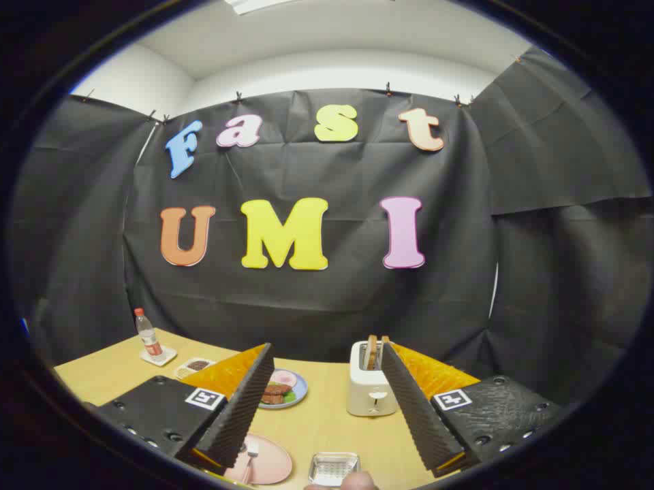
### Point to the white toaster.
369,388

